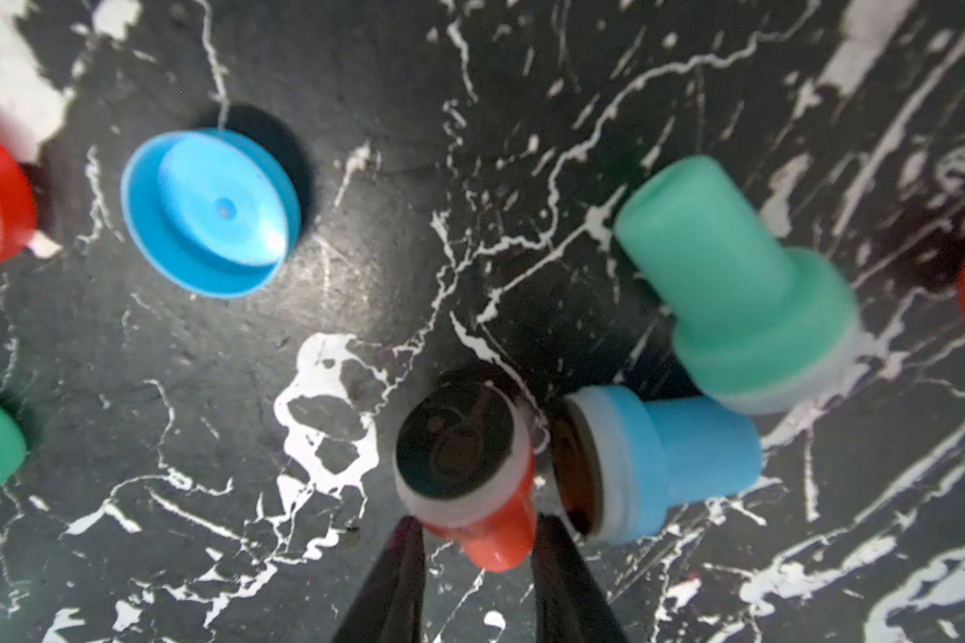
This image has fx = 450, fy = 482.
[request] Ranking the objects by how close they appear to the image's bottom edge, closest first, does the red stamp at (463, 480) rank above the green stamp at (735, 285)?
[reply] yes
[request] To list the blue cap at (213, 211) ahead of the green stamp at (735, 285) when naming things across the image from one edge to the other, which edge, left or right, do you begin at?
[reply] left
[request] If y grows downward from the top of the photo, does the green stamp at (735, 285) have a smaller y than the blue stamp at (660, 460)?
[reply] yes
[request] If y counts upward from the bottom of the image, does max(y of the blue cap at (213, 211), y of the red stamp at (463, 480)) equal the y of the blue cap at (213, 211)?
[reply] yes
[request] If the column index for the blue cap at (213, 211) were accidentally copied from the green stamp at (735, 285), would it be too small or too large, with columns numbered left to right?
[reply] too large
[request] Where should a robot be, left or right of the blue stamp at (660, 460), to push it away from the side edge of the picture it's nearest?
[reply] right
